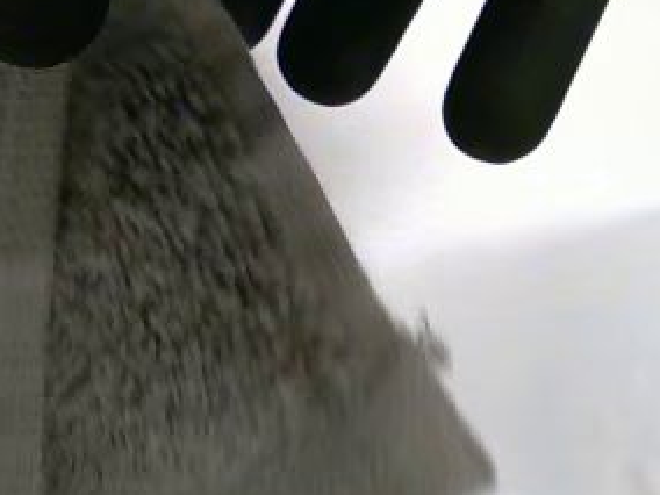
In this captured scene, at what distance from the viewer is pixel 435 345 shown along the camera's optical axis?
11.59 inches

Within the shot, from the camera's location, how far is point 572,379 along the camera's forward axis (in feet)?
1.083

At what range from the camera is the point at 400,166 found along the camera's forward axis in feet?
0.991

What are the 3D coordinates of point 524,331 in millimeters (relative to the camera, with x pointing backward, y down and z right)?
(-320, 27, 63)

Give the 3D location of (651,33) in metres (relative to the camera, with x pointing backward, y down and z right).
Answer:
(-0.419, -0.096, 0.142)

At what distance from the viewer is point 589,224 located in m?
0.355

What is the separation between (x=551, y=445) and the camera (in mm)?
316

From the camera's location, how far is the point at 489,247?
1.047 ft

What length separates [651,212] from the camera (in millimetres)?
382

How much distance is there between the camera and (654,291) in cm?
37.0

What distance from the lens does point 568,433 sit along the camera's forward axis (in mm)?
323
